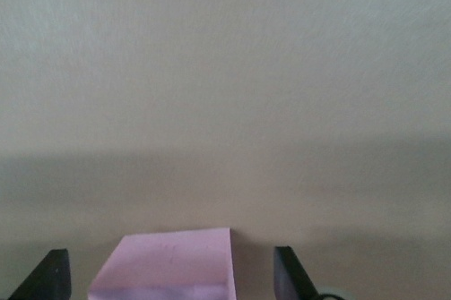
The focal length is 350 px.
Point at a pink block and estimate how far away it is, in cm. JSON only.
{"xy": [164, 286], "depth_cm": 14.6}
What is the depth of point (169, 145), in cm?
20.4
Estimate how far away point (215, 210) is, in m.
0.205
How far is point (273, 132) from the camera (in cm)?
19.5
